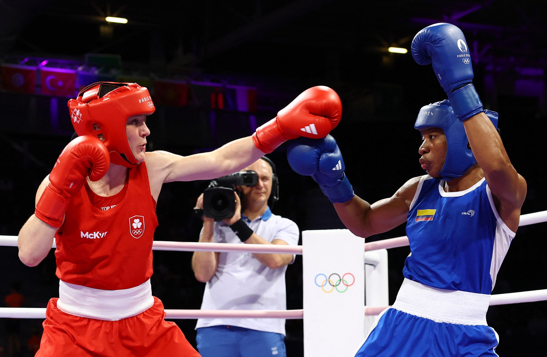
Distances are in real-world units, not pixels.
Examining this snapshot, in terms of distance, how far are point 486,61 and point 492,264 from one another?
820 cm

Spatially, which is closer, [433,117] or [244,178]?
[433,117]

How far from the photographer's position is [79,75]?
26.8 feet

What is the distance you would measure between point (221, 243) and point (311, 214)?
21.7 ft

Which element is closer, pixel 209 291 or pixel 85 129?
pixel 85 129

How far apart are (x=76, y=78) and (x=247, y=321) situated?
22.6 feet

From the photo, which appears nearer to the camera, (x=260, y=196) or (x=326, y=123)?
(x=326, y=123)

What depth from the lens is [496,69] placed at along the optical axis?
8.92m

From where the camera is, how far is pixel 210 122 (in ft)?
28.8

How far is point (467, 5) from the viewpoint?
8195mm

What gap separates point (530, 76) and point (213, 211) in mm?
8274

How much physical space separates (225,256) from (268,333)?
0.40m

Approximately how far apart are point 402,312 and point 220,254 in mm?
1084

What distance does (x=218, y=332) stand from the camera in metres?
2.34

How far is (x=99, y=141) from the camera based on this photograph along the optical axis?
5.18 ft

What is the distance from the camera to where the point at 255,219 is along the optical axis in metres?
2.62

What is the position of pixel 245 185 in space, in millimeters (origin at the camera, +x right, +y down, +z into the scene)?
(-135, 34, 2492)

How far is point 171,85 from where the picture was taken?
8531 millimetres

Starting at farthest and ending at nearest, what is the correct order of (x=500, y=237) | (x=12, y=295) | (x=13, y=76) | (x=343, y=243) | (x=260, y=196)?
(x=13, y=76) > (x=12, y=295) > (x=260, y=196) > (x=343, y=243) > (x=500, y=237)

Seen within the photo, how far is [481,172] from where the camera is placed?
1646mm

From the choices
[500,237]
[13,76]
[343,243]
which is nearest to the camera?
[500,237]

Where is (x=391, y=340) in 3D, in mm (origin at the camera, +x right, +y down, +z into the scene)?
(354, 486, 1573)

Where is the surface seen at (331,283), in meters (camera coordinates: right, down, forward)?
(0.24, 0.44, 2.17)
